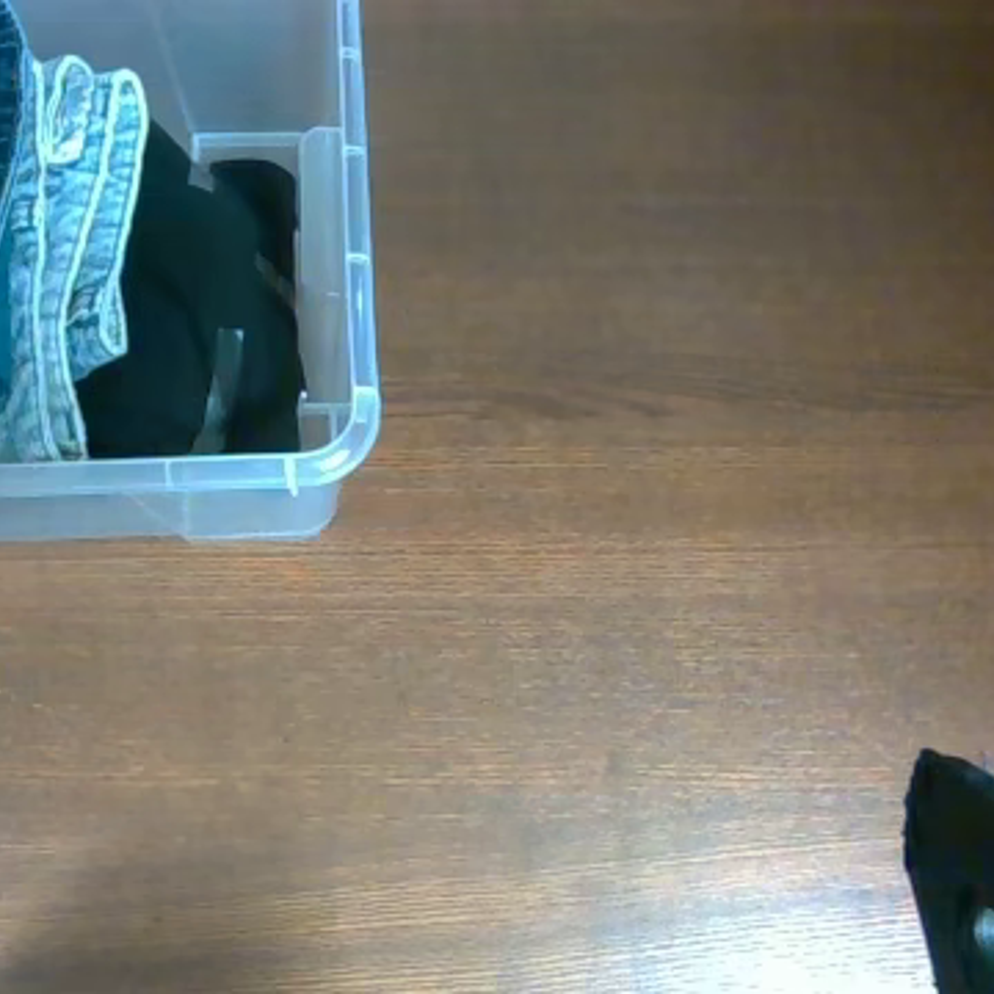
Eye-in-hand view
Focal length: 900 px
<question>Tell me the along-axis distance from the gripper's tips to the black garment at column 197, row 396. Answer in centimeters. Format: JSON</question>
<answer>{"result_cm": 28.8}</answer>
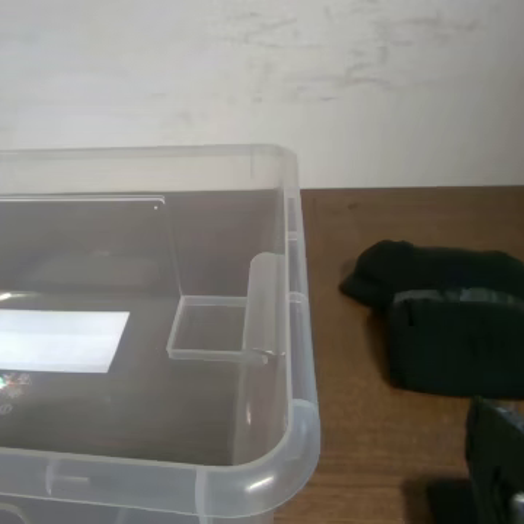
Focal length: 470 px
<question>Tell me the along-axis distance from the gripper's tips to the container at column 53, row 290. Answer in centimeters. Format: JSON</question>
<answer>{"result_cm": 30.9}</answer>
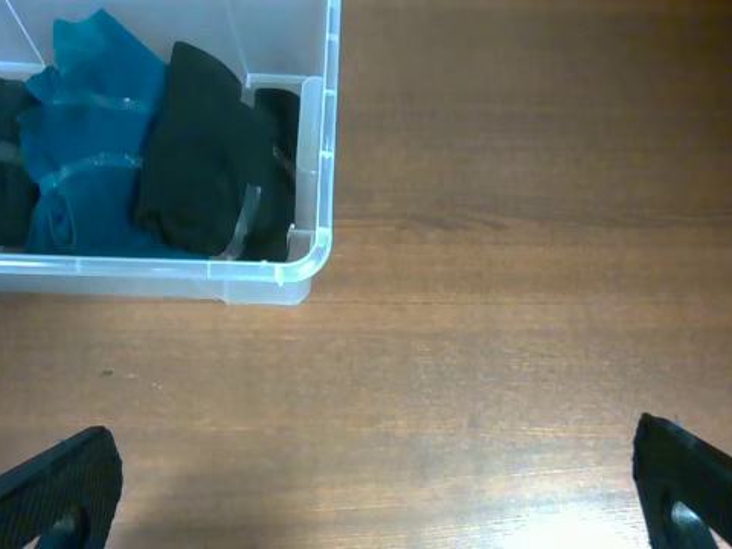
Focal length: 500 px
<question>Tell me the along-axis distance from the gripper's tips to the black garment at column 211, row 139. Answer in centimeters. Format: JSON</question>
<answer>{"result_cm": 30.9}</answer>
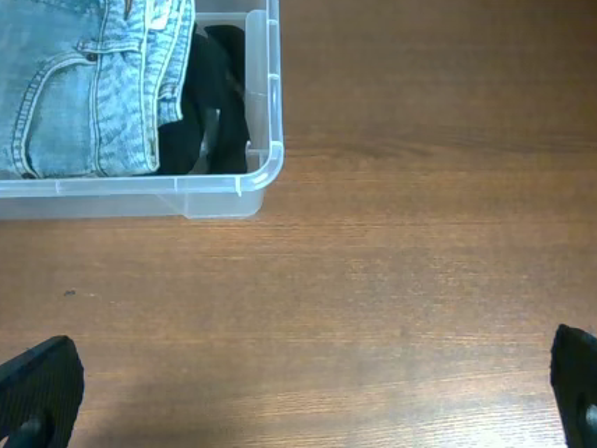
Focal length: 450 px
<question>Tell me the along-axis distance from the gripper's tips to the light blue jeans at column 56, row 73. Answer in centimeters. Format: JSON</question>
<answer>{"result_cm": 29.1}</answer>
